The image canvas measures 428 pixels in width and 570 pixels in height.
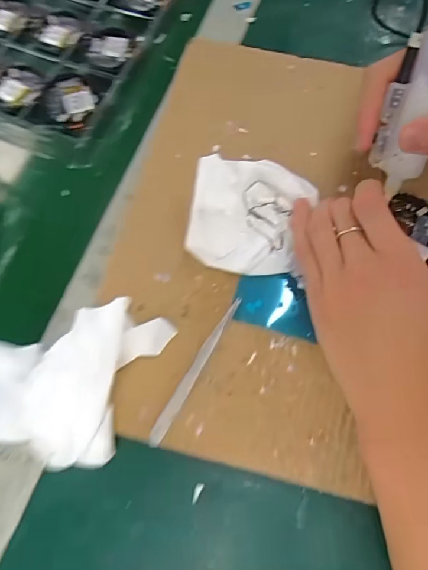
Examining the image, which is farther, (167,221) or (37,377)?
(167,221)

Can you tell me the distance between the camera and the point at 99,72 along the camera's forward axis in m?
0.362

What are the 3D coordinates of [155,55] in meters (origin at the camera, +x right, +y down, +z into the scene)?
(-0.053, -0.211, 0.374)

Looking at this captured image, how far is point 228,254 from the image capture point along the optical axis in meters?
0.303

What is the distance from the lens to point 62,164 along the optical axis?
36.0 cm

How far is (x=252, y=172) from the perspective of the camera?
0.303 meters

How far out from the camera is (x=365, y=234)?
0.249m

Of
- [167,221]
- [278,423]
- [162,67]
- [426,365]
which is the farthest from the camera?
[162,67]

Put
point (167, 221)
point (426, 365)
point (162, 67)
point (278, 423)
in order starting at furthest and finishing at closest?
point (162, 67) → point (167, 221) → point (278, 423) → point (426, 365)

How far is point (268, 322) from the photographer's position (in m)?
0.299

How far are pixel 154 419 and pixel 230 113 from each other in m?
0.238

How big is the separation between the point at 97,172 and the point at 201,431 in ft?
0.758

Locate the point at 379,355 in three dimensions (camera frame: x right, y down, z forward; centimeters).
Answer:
(10.3, 4.3, 25.9)

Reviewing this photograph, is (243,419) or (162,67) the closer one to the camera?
(243,419)

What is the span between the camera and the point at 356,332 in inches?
10.28

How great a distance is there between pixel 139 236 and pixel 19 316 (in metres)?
0.183

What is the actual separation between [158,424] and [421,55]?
28.0 centimetres

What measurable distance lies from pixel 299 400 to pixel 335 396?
0.079ft

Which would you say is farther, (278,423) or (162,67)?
(162,67)

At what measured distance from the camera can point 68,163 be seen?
1.181 feet

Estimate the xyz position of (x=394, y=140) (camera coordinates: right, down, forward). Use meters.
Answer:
(0.116, -0.093, 0.256)

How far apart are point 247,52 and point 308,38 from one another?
0.074m

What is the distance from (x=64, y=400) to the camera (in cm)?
26.9
